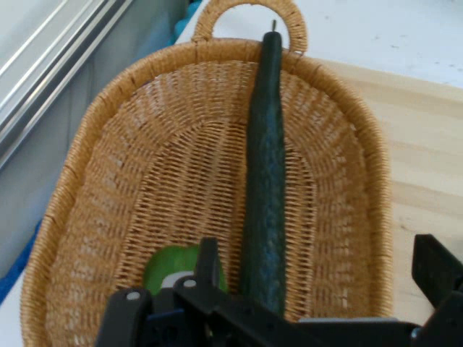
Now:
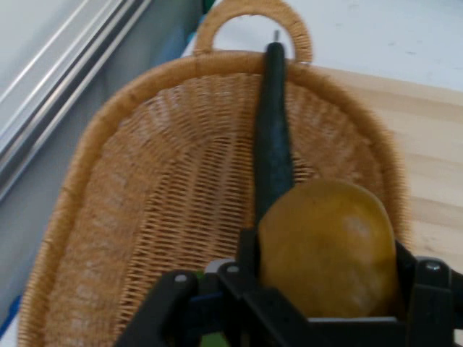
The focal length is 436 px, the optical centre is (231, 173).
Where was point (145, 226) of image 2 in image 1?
[140, 205]
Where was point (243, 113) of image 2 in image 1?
[236, 99]
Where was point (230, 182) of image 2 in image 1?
[222, 165]
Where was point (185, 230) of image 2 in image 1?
[178, 209]
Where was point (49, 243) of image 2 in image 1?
[51, 218]
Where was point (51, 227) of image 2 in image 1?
[53, 202]
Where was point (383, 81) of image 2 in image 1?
[368, 73]
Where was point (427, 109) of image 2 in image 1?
[409, 101]
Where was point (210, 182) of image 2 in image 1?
[203, 164]
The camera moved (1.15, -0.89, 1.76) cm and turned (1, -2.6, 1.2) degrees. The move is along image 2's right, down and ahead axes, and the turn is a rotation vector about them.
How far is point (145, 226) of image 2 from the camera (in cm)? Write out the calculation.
Match in image 1: (140, 205)
Lens distortion: small
Without the rotation = (140, 205) rotated by (-1, 2.6, -1.2) degrees = (161, 214)
Parallax in x = 161 - 145 = 16 px
Pixels from centre = 161 - 231 = -70 px
Depth = (focal length × move right - pixels from centre × move ahead) / parallax = (436 × 1.15 - (-70) × 1.76) / 16 = (501.4 - (-123.2)) / 16 = 624.6 / 16 = 39.0 cm
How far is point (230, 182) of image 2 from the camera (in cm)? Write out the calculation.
Match in image 1: (222, 165)
Lens distortion: small
Without the rotation = (222, 165) rotated by (-1, 2.6, -1.2) degrees = (242, 173)
Parallax in x = 242 - 230 = 12 px
Pixels from centre = 242 - 231 = 11 px
Depth = (focal length × move right - pixels from centre × move ahead) / parallax = (436 × 1.15 - 11 × 1.76) / 12 = (501.4 - 19.36) / 12 = 482.04 / 12 = 40.2 cm
